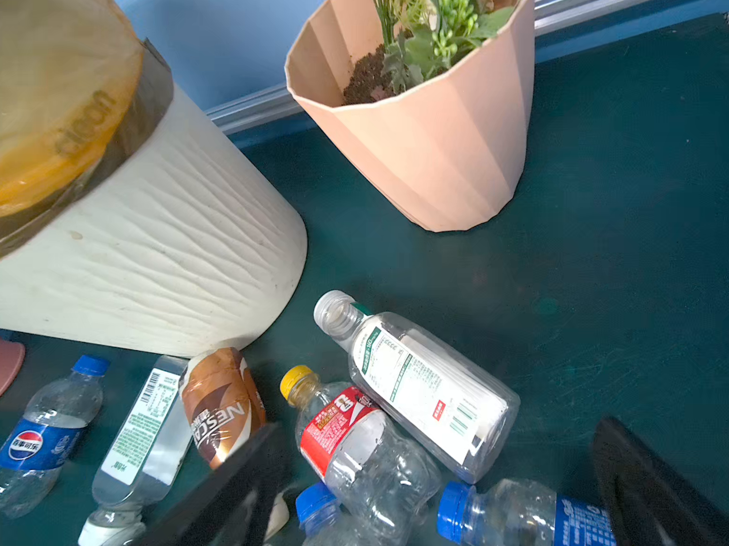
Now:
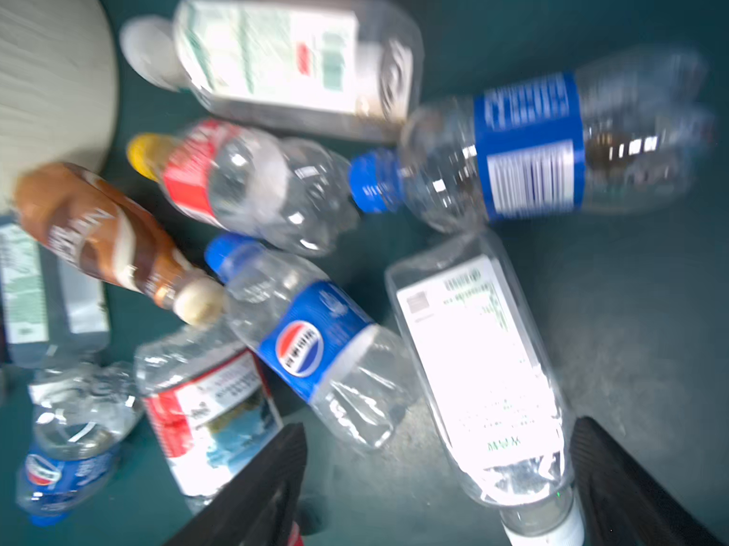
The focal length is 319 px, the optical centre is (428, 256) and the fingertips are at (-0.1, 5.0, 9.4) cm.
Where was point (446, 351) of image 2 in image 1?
out of view
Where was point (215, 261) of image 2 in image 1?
[302, 508]
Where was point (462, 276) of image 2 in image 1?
out of view
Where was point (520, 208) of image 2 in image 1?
out of view
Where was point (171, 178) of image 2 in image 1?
[308, 432]
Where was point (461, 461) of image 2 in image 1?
out of view
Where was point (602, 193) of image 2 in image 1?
out of view
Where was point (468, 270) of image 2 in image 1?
out of view
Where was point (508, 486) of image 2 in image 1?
out of view
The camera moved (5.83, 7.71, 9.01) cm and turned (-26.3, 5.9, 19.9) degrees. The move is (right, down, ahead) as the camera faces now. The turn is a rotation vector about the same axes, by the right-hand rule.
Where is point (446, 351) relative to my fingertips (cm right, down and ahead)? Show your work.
Same point in image 1: out of view, so can't triangulate
Depth by eye ~ 14.7 cm
Right of the camera ~ 0.8 cm
Down from the camera ~ 4.1 cm
Offset = (right, down, depth) - fingertips = (0.8, 4.1, 14.7) - (-0.1, 5.0, 9.4) = (0.9, -0.9, 5.3) cm
Between the fingers? no
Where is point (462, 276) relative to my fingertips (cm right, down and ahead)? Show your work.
Same point in image 1: out of view, so can't triangulate
Depth by eye ~ 14.5 cm
Right of the camera = (x - centre x) * depth / focal length = (462 - 428) * 14.5 / 319 = 1.5 cm
Down from the camera = (y - centre y) * depth / focal length = (276 - 256) * 14.5 / 319 = 0.9 cm
Offset = (right, down, depth) - fingertips = (1.5, 0.9, 14.5) - (-0.1, 5.0, 9.4) = (1.6, -4.1, 5.1) cm
Between the fingers? no
